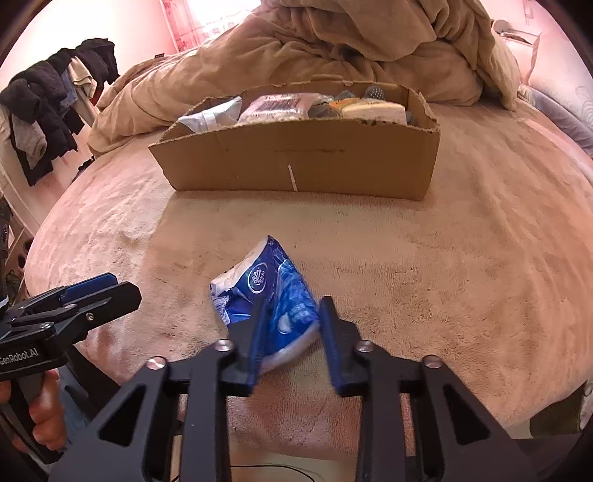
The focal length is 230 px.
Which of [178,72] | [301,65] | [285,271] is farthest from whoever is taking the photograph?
[178,72]

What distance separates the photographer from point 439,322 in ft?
0.35

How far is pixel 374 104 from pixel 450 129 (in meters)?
0.22

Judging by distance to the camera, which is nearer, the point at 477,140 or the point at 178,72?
the point at 477,140

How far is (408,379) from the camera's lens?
62 mm

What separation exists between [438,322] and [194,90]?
0.52 meters

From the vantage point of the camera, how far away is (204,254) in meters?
0.17

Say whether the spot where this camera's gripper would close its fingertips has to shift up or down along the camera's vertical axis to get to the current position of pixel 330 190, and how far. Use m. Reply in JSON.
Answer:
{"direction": "up", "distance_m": 0.080}

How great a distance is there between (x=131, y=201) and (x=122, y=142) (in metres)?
0.51

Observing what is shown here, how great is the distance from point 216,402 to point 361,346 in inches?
2.12

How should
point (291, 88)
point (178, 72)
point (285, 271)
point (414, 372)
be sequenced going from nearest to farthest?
point (414, 372) < point (285, 271) < point (291, 88) < point (178, 72)

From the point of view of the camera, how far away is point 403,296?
122 mm

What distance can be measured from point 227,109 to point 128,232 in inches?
6.71

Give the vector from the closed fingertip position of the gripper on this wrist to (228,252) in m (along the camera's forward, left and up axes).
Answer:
(0.039, 0.050, 0.029)

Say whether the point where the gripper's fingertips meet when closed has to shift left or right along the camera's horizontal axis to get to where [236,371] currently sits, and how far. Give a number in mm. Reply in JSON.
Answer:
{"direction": "left", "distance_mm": 21}

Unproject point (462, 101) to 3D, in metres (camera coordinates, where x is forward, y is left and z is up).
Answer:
(0.323, -0.372, 0.310)

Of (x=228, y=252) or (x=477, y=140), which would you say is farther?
(x=477, y=140)

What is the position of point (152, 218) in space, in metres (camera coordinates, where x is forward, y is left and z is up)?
(0.210, 0.150, 0.026)

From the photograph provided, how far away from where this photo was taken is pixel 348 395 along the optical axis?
0.07 m

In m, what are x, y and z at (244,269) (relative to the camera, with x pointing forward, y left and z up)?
(0.129, 0.028, -0.015)

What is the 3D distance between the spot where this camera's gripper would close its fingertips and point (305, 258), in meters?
0.04

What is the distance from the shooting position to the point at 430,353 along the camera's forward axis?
9.9 centimetres

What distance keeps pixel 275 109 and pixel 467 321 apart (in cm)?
20.4

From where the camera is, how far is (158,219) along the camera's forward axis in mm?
207

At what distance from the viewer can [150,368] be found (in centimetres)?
6.1

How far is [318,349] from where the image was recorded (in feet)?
0.39

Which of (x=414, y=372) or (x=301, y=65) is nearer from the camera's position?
(x=414, y=372)
